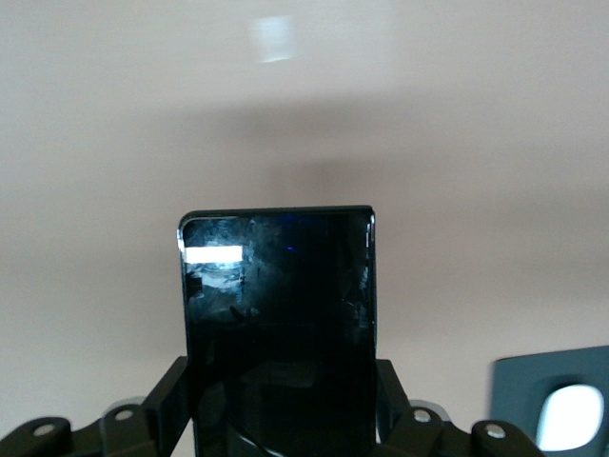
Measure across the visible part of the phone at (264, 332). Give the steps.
Real size ~ 6.8 cm
Opposite edges: (187, 333), (375, 331)
Apparent size = sqrt((375 - 187)**2 + (333 - 331)**2) = 188 px
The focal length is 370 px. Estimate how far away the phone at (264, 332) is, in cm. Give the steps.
Distance = focal length * real size / apparent size = 370 * 6.8 / 188 = 13.4 cm
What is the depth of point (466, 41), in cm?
28.8
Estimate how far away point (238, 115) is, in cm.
31.0
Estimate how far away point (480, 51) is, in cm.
29.2
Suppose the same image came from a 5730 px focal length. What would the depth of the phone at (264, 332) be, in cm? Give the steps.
Distance = focal length * real size / apparent size = 5730 * 6.8 / 188 = 207.3 cm
